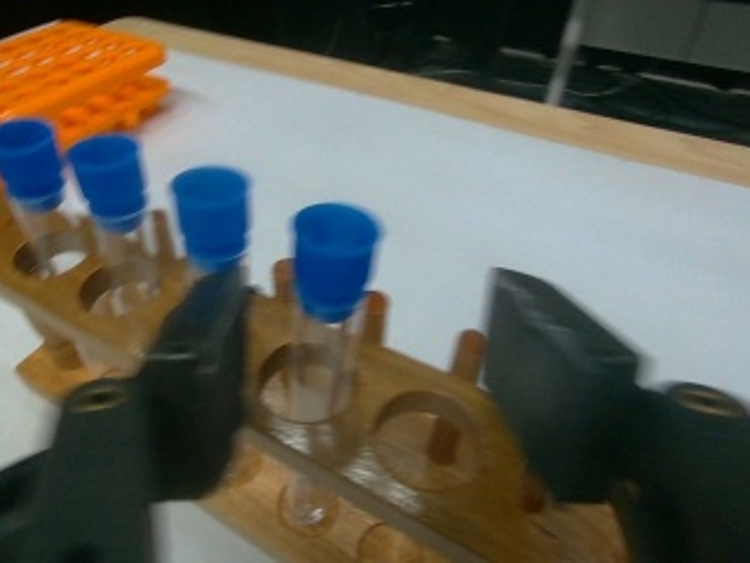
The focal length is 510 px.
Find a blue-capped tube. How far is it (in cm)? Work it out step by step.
Position in the image: (212, 188)
Edge pixels: (179, 224), (249, 224)
Apparent size = 249 - 179 = 70 px
Physical size ≈ 1.4 cm
Distance = focal length × physical size / apparent size = 510 × 1.4 / 70 = 10.2 cm
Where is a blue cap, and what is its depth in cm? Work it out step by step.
Position in the image: (336, 228)
Edge pixels: (336, 205), (336, 320)
Apparent size = 320 - 205 = 115 px
Physical size ≈ 1.9 cm
Distance = focal length × physical size / apparent size = 510 × 1.9 / 115 = 8.4 cm
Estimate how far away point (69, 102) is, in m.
0.328
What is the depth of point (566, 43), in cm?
143.9
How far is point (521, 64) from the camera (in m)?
1.938
